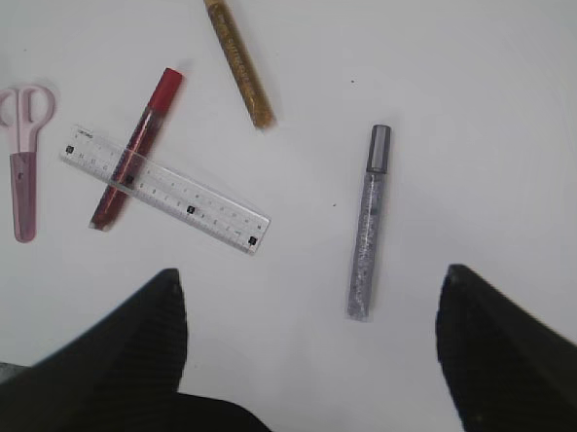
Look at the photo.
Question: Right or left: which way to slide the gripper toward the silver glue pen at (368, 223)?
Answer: Right.

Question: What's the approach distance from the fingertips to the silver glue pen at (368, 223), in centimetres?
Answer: 17.2 cm.

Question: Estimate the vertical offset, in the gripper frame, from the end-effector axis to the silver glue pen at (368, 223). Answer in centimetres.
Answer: Down by 8.2 cm.

